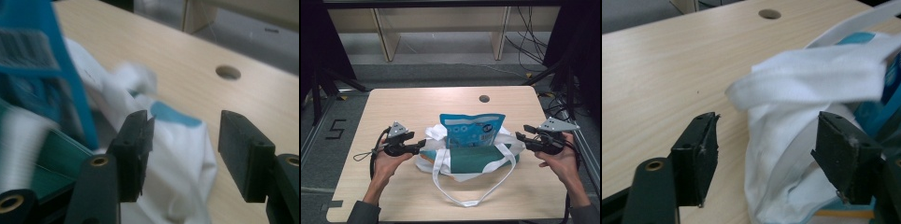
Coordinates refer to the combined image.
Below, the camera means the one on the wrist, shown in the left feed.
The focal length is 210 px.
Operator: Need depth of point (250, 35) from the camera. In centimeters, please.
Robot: 204.1 centimeters
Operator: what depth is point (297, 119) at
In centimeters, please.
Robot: 30.7 centimeters
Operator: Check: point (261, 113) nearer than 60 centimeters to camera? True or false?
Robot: true
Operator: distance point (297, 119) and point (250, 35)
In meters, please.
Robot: 2.072 meters
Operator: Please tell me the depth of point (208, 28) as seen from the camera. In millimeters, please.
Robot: 2120 millimeters
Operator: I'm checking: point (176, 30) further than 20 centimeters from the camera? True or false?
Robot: true
